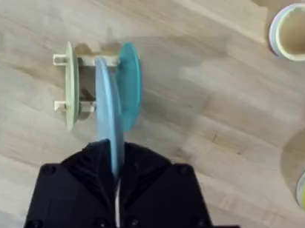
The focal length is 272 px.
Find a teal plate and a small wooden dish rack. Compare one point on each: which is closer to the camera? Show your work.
Teal plate: at (131, 78), depth: about 33.5 cm
Small wooden dish rack: at (85, 57), depth: about 39.4 cm
Comparison: 33.5 < 39.4
Closer: teal plate
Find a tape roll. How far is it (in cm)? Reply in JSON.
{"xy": [297, 29], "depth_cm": 36.7}
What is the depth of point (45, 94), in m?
0.415
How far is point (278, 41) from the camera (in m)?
0.401
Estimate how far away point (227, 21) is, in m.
0.409
